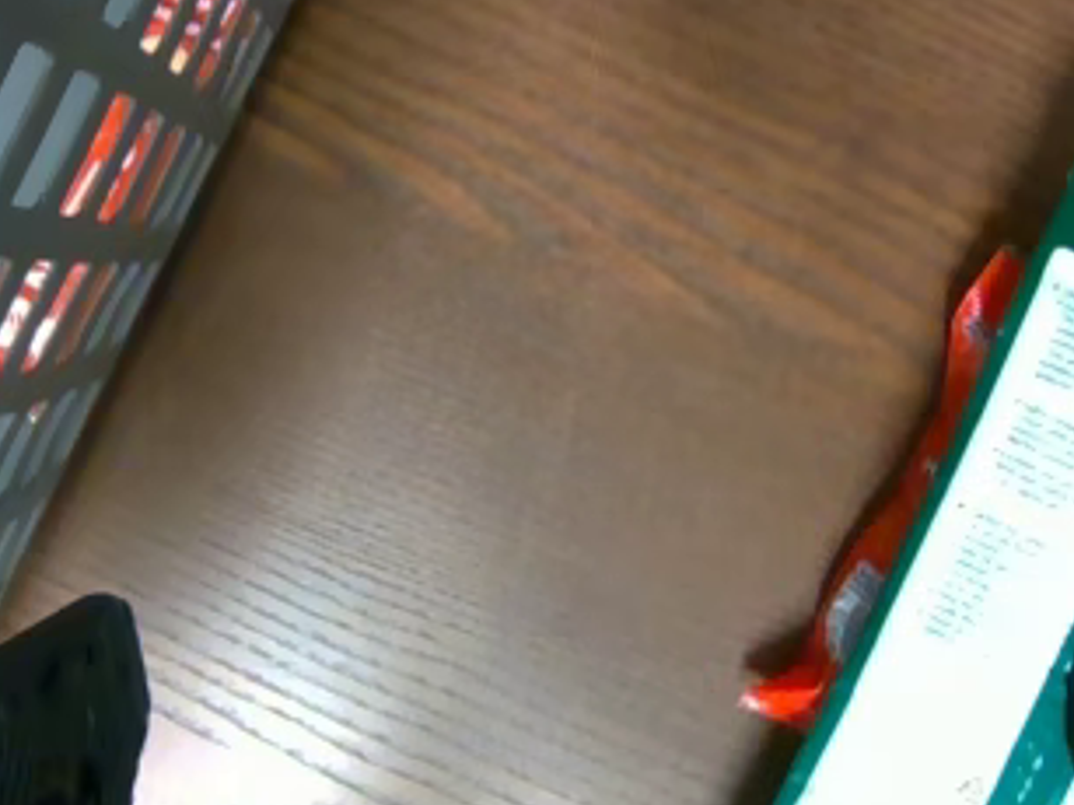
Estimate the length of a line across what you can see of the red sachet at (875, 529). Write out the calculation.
Real size ≈ 16.2 cm
Endpoints: (772, 718), (1020, 267)
Apparent size = √((1020 - 772)² + (718 - 267)²) = 515 px
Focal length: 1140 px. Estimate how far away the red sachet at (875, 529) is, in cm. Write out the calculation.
Depth = focal length × real size / apparent size = 1140 × 16.2 / 515 = 35.9 cm
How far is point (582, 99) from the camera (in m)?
0.374
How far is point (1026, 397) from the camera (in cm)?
32.4
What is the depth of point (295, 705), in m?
0.359
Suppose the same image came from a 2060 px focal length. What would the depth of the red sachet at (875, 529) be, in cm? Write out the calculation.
Depth = focal length × real size / apparent size = 2060 × 16.2 / 515 = 64.8 cm
